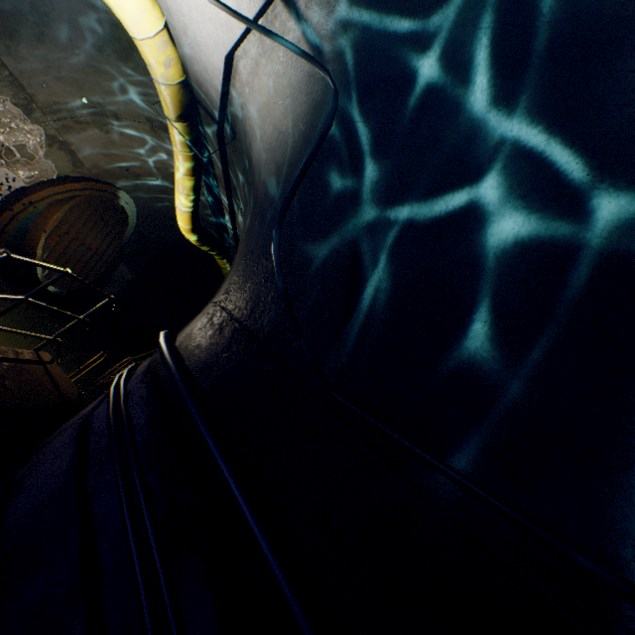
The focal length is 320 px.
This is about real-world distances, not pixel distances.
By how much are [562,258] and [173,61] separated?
444 cm

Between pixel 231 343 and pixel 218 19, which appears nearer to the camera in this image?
pixel 231 343

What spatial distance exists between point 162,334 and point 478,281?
114 inches

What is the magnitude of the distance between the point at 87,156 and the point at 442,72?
707 centimetres

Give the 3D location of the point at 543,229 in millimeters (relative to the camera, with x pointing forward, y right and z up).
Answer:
(1249, 888, 345)

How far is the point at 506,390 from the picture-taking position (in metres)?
1.23

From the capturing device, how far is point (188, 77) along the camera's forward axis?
387 cm

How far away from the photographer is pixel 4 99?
15.2 feet

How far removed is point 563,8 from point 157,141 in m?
6.52

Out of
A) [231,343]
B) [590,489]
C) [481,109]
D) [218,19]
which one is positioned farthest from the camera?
[218,19]

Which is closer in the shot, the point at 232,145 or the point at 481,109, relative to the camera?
the point at 481,109

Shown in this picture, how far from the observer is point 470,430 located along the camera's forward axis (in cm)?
126

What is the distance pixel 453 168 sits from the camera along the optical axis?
5.11ft

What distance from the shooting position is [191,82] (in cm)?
388

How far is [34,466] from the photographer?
2506mm

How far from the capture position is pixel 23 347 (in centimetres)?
643

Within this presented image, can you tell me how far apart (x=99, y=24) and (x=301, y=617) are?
20.6 feet

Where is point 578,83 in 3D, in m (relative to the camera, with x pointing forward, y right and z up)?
(1.14, 0.94, 0.84)

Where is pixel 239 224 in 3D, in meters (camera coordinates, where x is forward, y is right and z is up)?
(6.55, -1.61, 1.92)

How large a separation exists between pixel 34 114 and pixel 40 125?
8.4 inches

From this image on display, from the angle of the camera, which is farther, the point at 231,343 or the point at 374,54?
the point at 231,343

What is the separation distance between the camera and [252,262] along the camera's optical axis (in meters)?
2.95

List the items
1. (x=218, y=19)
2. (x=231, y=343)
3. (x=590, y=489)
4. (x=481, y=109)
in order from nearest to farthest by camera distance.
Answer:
(x=590, y=489) < (x=481, y=109) < (x=231, y=343) < (x=218, y=19)
